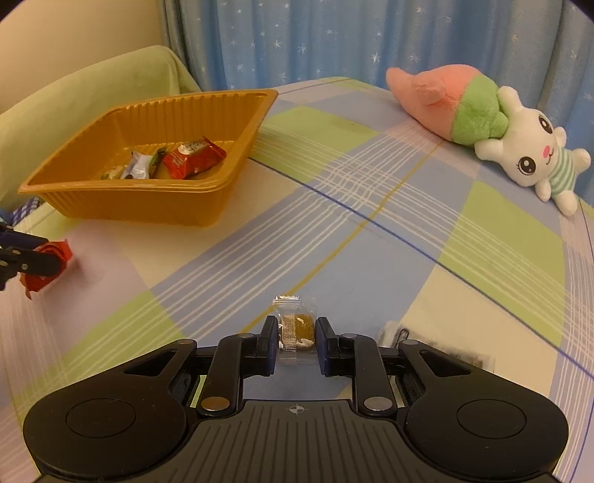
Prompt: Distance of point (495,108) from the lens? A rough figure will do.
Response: approx. 27 centimetres

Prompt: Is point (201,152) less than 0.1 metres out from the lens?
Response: no

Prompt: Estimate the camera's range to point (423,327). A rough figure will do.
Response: approx. 17 centimetres

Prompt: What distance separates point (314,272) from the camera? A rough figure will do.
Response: approx. 20 centimetres

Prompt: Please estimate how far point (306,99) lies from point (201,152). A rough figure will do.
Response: approx. 27 centimetres

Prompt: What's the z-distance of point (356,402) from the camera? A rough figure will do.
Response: approx. 6 centimetres

